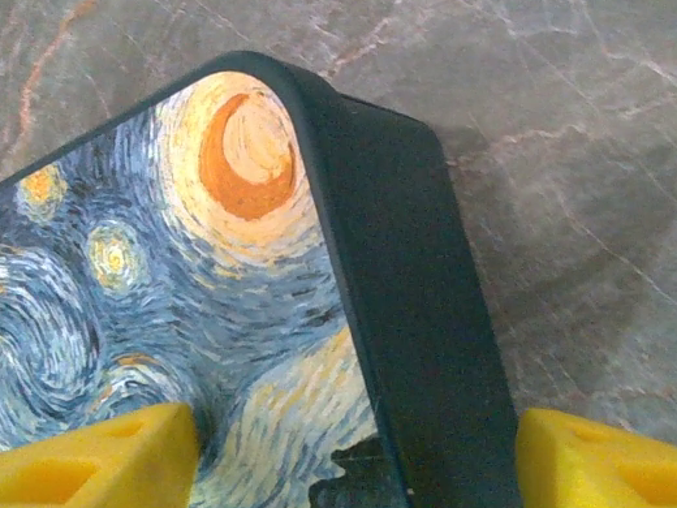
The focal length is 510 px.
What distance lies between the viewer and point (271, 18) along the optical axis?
0.536 feet

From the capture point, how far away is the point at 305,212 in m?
0.08

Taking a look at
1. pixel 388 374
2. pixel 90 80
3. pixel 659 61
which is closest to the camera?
pixel 388 374

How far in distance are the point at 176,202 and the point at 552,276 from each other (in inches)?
3.75

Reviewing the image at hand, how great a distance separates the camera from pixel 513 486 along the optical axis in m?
0.12

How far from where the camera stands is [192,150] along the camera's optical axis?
0.09 metres

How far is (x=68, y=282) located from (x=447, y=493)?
87 millimetres

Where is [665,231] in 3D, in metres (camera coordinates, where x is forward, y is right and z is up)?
(0.118, 0.078, 0.005)

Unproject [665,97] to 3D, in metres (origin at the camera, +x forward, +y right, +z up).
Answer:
(0.115, 0.077, 0.037)

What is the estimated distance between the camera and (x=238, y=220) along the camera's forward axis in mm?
88

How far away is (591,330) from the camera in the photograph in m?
0.13

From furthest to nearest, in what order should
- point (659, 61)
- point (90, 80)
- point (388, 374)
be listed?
point (90, 80) > point (659, 61) > point (388, 374)

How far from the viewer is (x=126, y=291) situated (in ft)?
0.34

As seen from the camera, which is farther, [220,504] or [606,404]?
[606,404]

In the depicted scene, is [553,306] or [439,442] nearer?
[439,442]

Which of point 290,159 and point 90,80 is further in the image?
point 90,80

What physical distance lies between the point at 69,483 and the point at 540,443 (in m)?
0.07

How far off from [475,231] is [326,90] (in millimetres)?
69

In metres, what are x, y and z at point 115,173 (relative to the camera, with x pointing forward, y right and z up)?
(0.100, -0.043, 0.016)

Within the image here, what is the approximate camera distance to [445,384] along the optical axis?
0.10 meters

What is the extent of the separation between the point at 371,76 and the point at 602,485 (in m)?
0.12

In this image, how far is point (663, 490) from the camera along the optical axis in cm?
7.1

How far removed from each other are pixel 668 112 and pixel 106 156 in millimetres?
125
